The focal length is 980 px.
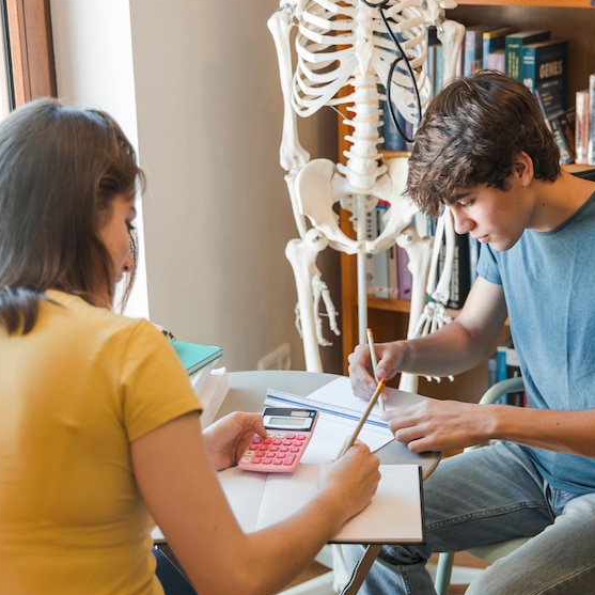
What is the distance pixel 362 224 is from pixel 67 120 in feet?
3.95

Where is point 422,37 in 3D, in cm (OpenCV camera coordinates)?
(26, -54, 203)

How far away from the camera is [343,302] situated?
2612mm

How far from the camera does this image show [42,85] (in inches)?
82.9

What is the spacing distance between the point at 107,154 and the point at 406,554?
2.82ft

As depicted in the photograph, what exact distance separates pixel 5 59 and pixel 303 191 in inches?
26.8

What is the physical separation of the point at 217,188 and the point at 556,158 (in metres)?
0.97

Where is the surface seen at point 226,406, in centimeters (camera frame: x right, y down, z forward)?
(-12, 18, 162)

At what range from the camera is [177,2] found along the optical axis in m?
2.13

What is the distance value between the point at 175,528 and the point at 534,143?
3.00 ft

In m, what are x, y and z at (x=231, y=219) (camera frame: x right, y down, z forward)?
(-0.16, -0.19, 2.41)

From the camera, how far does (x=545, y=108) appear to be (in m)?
2.33

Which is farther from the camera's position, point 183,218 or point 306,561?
point 183,218

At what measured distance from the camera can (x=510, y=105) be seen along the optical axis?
1550 millimetres

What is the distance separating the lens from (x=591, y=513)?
59.4 inches

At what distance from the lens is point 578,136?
228 centimetres

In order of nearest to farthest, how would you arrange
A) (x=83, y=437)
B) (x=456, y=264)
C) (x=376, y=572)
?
(x=83, y=437)
(x=376, y=572)
(x=456, y=264)

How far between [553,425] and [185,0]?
4.11ft

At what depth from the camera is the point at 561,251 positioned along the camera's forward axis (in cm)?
162

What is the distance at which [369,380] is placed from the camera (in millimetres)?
1610

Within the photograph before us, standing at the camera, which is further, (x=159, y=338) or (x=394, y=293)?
(x=394, y=293)

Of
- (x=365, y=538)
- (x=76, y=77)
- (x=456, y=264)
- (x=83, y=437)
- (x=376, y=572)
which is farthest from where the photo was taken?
(x=456, y=264)
